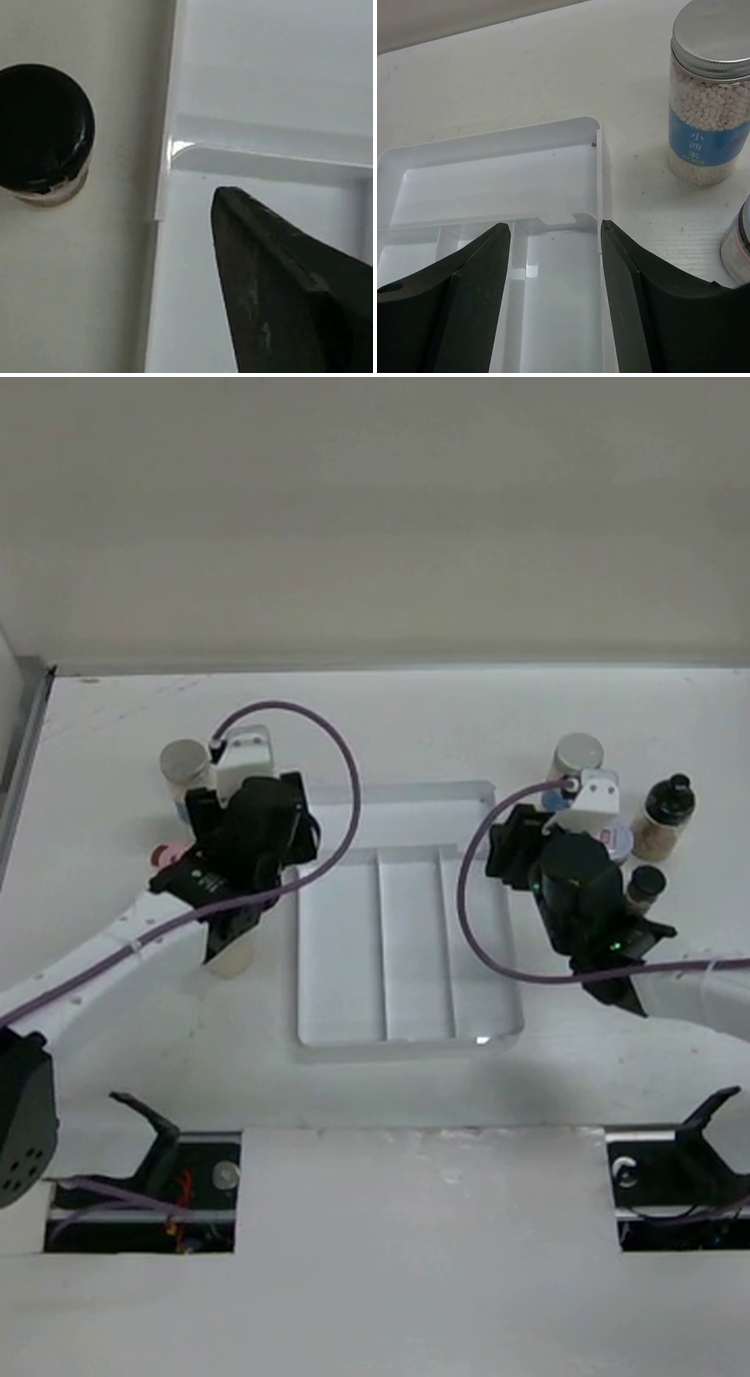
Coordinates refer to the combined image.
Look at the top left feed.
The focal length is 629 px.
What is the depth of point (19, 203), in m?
0.294
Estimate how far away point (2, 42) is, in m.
0.307
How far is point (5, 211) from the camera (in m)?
0.293
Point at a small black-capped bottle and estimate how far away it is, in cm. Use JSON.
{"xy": [29, 129], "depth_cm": 19.2}
